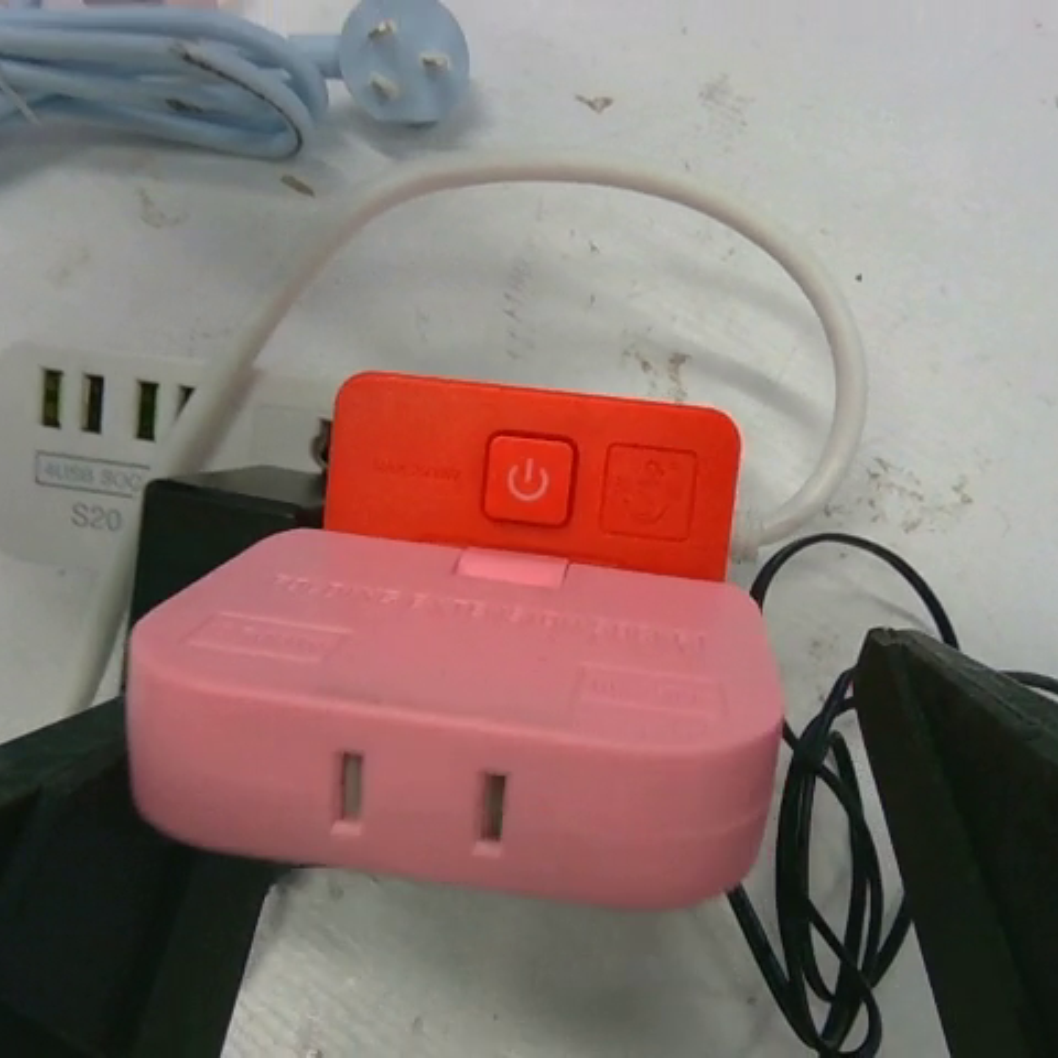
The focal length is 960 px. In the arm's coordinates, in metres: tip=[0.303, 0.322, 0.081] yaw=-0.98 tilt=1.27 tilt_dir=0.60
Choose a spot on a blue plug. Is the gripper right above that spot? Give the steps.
Blue plug: at (404, 56)
Going straight down, the gripper lands at: (582, 644)
Offset right in the image ≈ -0.052 m
Offset up in the image ≈ 0.182 m
Image right, in the arm's axes = (cos(yaw), sin(yaw)) = (cos(-0.98), sin(-0.98)) = (0.557, -0.830)
Image up, in the arm's axes = (-sin(yaw), cos(yaw)) = (0.830, 0.557)
Move = offset right × image right + offset up × image up = -0.052 × (0.557, -0.830) + 0.182 × (0.830, 0.557) = (0.122, 0.145) m
Goal = tip + move = (0.303, 0.322) + (0.122, 0.145) = (0.425, 0.467) m
Distance to move = √(0.122² + 0.145²) = 0.189 m
Lined up (within 0.02 m)? 0.189 ≥ 0.02, so no
